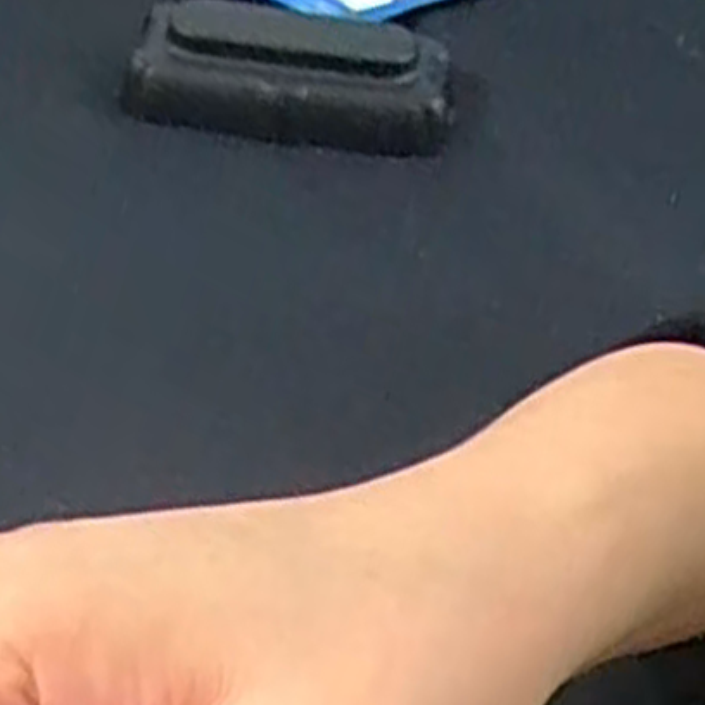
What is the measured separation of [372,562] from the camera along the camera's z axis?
172mm

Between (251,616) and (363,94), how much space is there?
304 millimetres

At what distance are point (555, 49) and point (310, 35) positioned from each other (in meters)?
0.134

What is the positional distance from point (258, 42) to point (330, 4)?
0.220ft

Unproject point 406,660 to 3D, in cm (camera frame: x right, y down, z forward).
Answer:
(0.7, 3.9, 16.6)

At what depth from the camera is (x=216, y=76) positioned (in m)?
0.445

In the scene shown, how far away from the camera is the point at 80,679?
156 millimetres

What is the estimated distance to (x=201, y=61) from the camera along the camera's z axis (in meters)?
0.445

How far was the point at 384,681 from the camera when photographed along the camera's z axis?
0.532ft

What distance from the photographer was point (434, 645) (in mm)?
169

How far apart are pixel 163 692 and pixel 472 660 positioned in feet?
0.135

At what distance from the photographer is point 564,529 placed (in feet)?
0.635

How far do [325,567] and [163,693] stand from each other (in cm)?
2.6

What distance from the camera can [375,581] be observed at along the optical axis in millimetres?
170

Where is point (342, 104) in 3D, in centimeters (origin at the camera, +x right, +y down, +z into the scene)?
(-0.3, -8.2, 44.2)

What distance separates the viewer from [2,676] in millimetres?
153

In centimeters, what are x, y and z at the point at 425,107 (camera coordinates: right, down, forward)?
(2.5, -8.2, 44.9)
